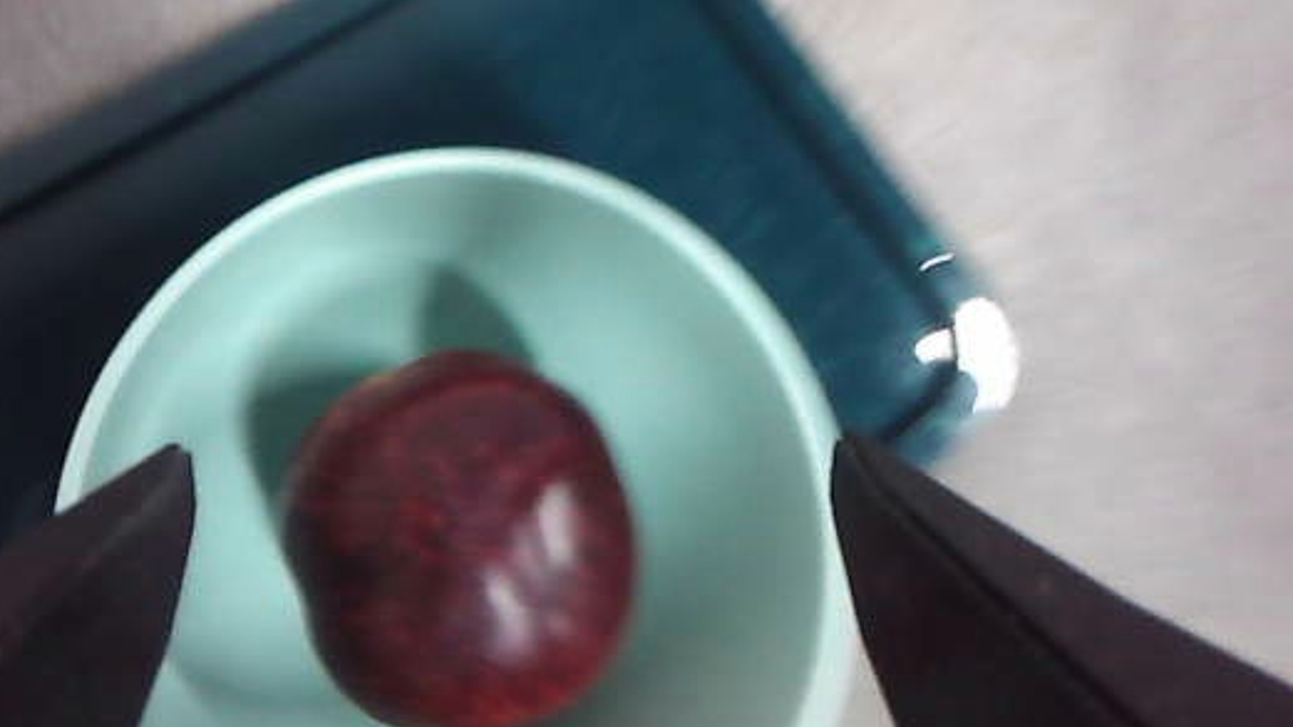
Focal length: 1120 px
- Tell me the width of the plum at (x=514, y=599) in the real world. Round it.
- Roughly 5 centimetres.
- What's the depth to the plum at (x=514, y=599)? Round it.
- The depth is 17 centimetres.
